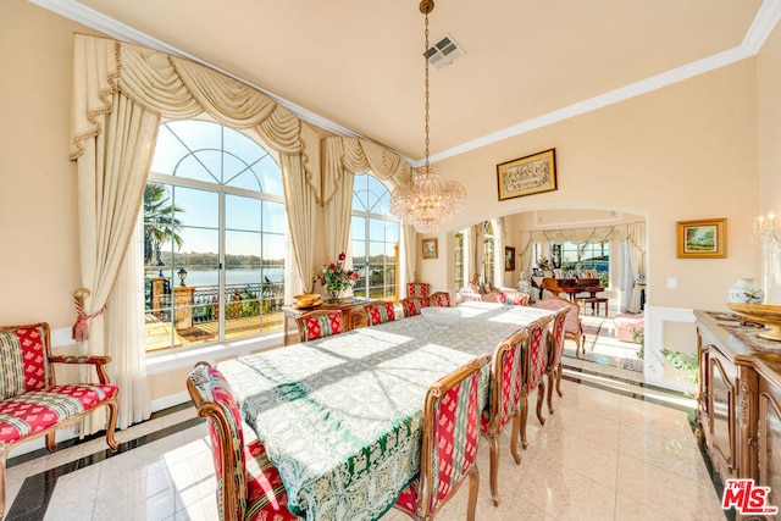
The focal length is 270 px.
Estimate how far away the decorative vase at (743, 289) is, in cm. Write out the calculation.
Endpoints: (727, 292), (763, 292)
Physical size ≈ 25.4 cm
Size in the image = 763 - 727 = 36 px
Distance from the camera = focal length × physical size / size in the image = 270 × 25.4 / 36 = 190.5 cm
